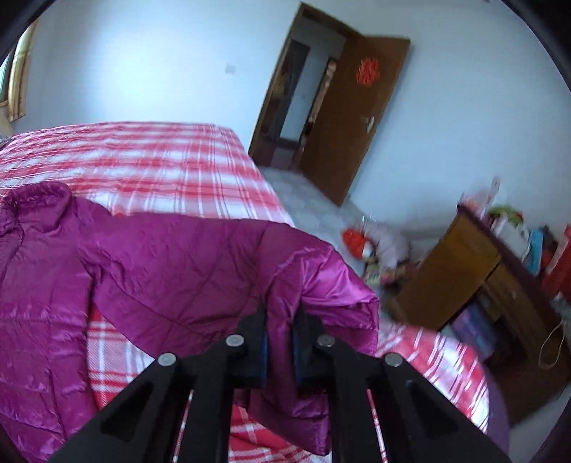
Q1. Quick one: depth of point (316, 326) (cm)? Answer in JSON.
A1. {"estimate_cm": 8.6}

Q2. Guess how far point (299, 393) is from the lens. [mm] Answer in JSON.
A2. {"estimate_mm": 72}

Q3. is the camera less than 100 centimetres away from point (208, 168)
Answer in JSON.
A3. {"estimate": true}

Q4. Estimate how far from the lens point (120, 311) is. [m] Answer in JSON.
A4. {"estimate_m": 0.204}

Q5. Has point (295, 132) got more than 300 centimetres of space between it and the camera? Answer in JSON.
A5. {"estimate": true}

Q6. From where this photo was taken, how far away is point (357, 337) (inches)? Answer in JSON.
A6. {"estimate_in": 4.4}

